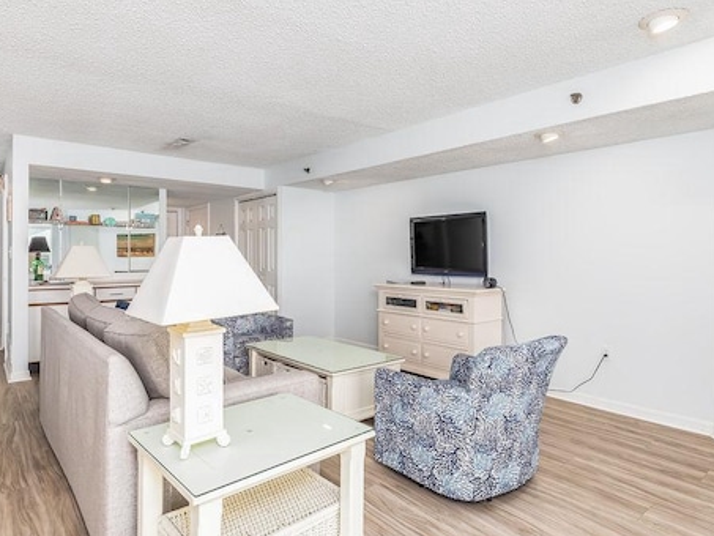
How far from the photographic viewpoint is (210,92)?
328 cm

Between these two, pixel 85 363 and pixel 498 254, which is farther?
pixel 498 254

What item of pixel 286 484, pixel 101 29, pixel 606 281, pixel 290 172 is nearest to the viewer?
pixel 286 484

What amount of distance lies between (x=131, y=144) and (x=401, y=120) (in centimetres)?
289

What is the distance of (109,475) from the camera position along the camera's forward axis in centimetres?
180

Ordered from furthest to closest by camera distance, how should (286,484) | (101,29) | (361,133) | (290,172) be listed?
1. (290,172)
2. (361,133)
3. (101,29)
4. (286,484)

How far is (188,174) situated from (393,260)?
2723mm

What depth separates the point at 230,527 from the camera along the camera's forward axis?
1.68m

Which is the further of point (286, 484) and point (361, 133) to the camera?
point (361, 133)

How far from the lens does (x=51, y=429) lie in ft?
9.61

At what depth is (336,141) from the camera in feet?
15.6

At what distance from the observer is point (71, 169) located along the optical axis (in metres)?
4.86

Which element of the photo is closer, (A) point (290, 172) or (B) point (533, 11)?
(B) point (533, 11)

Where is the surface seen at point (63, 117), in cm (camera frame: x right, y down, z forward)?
(-246, -127, 389)

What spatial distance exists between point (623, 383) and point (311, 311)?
3.90 meters

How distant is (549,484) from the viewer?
2544 mm

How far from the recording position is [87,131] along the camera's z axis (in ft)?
14.3

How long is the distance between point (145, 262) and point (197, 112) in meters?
3.06

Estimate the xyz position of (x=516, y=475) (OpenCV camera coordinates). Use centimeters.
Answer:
(84, 108, 242)

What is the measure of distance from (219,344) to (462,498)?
1.47 m

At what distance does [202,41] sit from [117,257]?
4.27 meters

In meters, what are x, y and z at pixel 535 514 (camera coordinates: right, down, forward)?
(0.87, 1.20, 2.27)

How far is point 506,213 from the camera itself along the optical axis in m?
4.47
